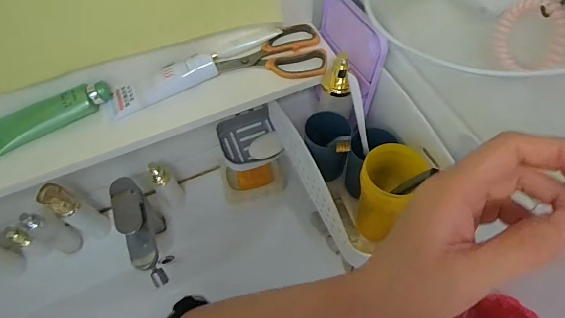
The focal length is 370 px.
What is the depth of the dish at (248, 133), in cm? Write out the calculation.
Edge pixels: (221, 149), (275, 130)
Actual size ≈ 10.5 cm
Size in the image = √((275 - 221)² + (149 - 130)²) = 57 px
Depth = focal length × actual size / size in the image = 370 × 10.5 / 57 = 68.2 cm
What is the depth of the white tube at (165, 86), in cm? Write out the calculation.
Edge pixels: (111, 106), (215, 61)
Actual size ≈ 14.9 cm
Size in the image = √((215 - 111)² + (106 - 61)²) = 113 px
Depth = focal length × actual size / size in the image = 370 × 14.9 / 113 = 48.8 cm
